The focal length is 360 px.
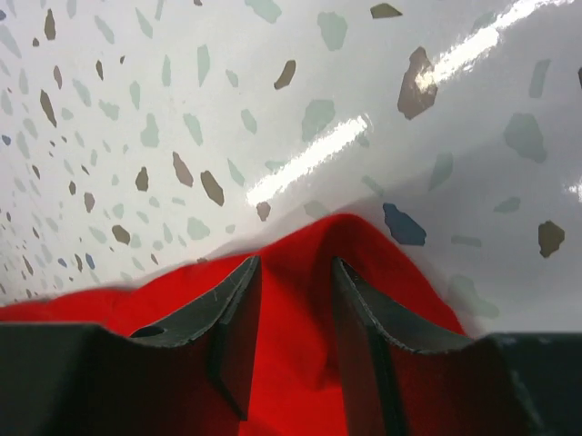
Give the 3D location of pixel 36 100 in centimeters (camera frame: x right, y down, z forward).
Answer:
(-18.8, -8.9, 25.4)

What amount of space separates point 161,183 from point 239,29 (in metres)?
0.104

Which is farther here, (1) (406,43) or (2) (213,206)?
(2) (213,206)

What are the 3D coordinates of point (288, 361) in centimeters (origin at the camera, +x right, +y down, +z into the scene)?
(-0.5, 7.2, 18.6)

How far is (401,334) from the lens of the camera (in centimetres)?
7.2

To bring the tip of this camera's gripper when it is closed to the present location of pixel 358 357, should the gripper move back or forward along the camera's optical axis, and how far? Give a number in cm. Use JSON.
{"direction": "back", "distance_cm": 7.0}

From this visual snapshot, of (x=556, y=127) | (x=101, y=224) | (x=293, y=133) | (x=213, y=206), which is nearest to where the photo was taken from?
(x=556, y=127)

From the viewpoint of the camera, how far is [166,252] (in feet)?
0.784

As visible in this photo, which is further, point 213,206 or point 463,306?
point 213,206

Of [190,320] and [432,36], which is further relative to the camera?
[432,36]

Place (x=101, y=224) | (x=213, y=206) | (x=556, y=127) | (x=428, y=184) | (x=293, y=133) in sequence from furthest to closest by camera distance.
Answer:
(x=101, y=224)
(x=213, y=206)
(x=293, y=133)
(x=428, y=184)
(x=556, y=127)

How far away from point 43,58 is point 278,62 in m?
0.185

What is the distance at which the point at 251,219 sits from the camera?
18.6 centimetres

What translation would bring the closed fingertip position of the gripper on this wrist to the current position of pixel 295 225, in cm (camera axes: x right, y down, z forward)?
(0.0, -1.7, 2.3)

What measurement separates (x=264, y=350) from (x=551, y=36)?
176 mm

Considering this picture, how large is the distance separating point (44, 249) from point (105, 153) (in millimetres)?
185

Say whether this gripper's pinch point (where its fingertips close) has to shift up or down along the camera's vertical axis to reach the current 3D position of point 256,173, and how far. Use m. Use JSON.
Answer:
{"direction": "up", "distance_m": 0.042}

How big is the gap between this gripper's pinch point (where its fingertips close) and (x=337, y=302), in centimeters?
3.4

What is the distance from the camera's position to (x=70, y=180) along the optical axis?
0.271 metres

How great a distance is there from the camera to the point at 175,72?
0.176 m

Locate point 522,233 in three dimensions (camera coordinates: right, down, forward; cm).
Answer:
(7.7, 0.4, 12.1)

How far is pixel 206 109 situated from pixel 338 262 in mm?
100

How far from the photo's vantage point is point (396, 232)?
0.479 feet

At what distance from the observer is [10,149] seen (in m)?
0.307

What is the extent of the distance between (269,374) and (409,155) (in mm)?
143

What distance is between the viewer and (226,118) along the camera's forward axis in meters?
0.170

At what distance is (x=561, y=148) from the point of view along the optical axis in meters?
0.107
